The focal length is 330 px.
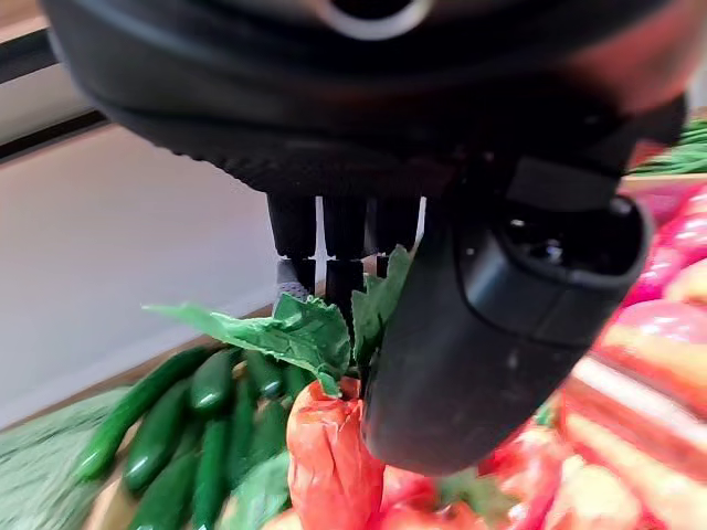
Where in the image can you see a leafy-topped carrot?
[331,458]

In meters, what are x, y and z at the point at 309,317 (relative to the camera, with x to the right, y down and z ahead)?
(-0.022, 0.013, 0.119)

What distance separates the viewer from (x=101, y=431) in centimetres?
31.2

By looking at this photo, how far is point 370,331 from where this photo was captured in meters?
0.109

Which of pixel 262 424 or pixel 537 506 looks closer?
pixel 537 506

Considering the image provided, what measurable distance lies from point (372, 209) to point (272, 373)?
0.317m

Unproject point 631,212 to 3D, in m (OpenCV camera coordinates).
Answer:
(0.041, -0.011, 0.053)

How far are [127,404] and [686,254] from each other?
20.95 inches

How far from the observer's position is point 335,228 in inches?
5.30

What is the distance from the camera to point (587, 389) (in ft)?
0.703

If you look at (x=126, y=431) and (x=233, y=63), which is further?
(x=126, y=431)

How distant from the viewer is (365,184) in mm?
68

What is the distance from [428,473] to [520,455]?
0.120m

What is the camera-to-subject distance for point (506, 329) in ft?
0.165

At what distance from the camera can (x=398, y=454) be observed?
0.088 meters

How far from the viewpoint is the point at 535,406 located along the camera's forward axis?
62 millimetres

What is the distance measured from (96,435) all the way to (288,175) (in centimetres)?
37.8

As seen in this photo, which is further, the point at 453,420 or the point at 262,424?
the point at 262,424
